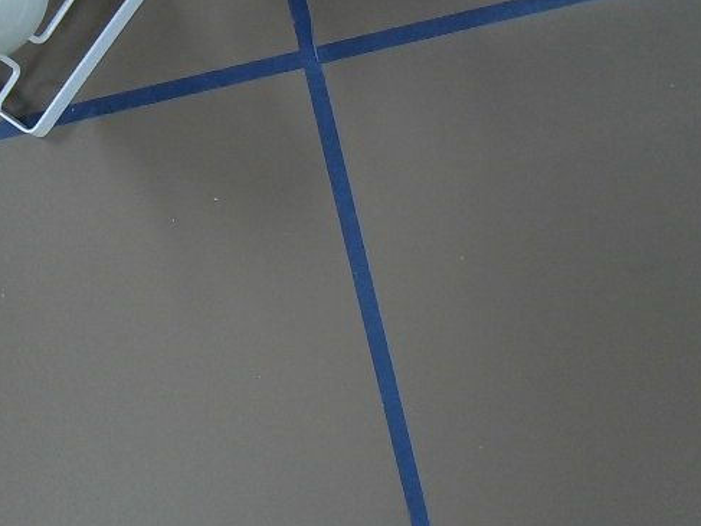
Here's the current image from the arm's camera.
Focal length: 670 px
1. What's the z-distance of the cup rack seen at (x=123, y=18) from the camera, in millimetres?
346 millimetres from the camera.
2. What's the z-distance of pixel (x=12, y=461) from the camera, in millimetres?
357 millimetres from the camera.
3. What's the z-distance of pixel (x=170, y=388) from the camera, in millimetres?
359 millimetres from the camera.
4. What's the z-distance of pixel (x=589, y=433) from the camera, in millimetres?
370 millimetres from the camera.
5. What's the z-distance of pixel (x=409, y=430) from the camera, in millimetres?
366 millimetres from the camera.
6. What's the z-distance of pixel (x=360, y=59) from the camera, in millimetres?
359 millimetres from the camera.
